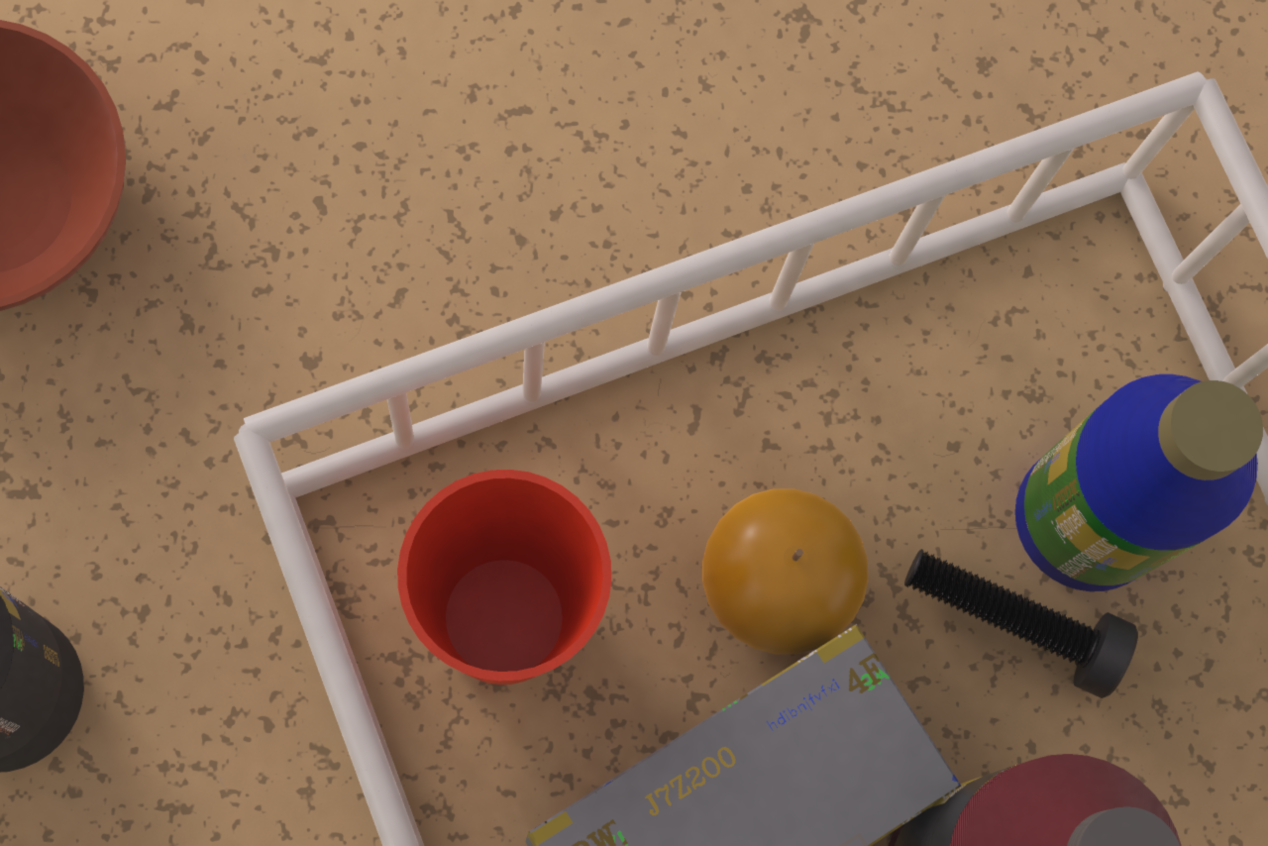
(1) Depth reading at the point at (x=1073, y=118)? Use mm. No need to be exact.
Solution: about 735 mm
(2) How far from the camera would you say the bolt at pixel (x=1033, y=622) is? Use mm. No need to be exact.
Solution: about 771 mm
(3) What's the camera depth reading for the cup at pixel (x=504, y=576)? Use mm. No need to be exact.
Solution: about 780 mm
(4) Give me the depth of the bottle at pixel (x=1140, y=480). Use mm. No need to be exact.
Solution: about 686 mm
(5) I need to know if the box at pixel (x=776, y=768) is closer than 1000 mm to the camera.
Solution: yes
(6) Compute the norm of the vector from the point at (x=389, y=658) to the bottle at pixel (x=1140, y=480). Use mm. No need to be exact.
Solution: about 281 mm
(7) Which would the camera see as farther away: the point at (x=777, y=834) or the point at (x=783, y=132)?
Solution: the point at (x=783, y=132)
